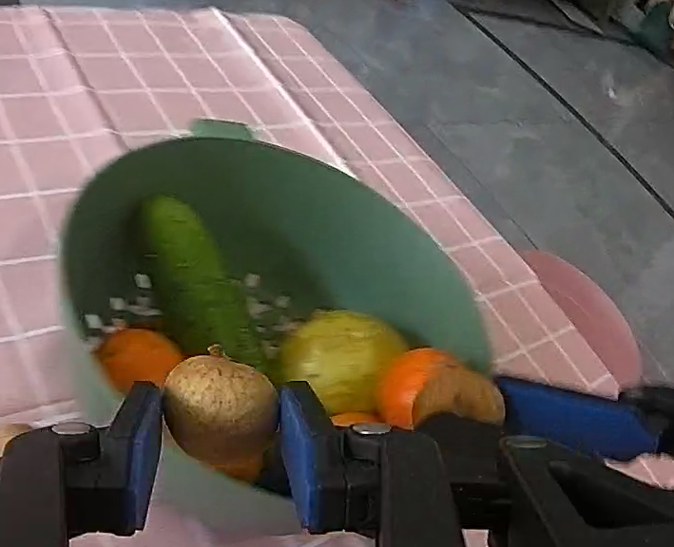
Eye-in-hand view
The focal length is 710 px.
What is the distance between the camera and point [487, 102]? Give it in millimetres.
roughly 1775 millimetres

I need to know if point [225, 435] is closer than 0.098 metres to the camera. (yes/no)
no

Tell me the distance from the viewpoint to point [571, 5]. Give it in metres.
roughly 3.182 metres

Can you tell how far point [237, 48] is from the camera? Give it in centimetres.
roughly 56.3 centimetres

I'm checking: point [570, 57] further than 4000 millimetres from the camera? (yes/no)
no

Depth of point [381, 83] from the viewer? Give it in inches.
roughly 62.4 inches

